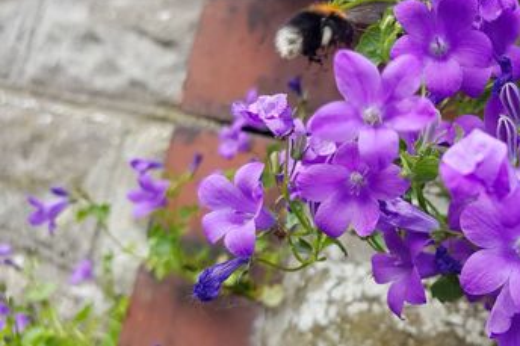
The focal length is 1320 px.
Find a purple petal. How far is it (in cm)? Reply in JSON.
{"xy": [357, 79], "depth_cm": 26.2}
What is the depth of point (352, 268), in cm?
38.7
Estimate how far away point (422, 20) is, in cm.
28.1
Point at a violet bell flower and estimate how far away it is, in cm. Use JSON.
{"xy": [519, 253], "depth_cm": 26.2}
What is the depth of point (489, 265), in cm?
26.2
